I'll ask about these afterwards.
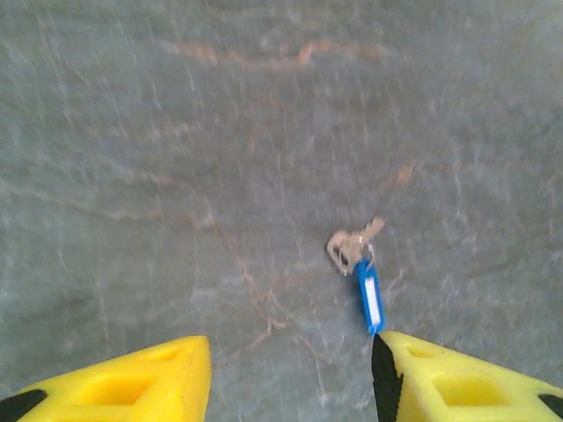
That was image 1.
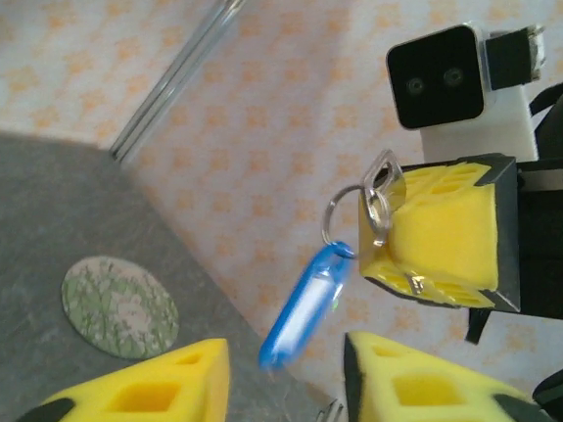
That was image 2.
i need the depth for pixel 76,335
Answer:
about 47.3 centimetres
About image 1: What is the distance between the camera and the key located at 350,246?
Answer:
about 24.7 centimetres
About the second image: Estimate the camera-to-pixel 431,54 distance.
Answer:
about 17.3 centimetres
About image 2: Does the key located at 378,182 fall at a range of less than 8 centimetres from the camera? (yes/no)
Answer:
no
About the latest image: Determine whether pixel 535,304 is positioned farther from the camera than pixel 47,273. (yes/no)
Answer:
no
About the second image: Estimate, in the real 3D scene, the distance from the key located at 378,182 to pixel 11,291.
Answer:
about 49.4 centimetres
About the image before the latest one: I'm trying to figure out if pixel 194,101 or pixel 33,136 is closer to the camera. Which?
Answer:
pixel 33,136
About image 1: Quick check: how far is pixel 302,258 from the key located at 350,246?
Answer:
about 3.5 centimetres
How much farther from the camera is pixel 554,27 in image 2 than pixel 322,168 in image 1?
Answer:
36.4 centimetres
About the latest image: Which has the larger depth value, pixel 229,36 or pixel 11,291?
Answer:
pixel 229,36
